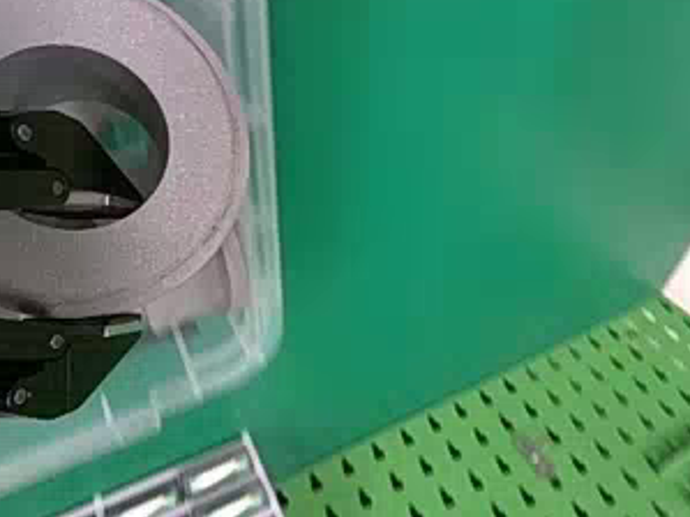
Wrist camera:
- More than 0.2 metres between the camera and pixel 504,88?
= yes
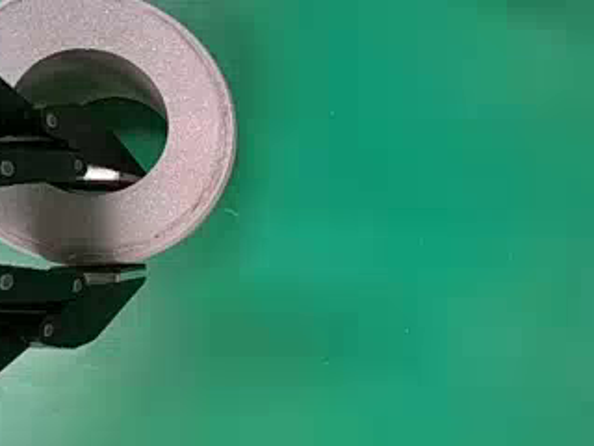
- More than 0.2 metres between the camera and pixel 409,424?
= yes
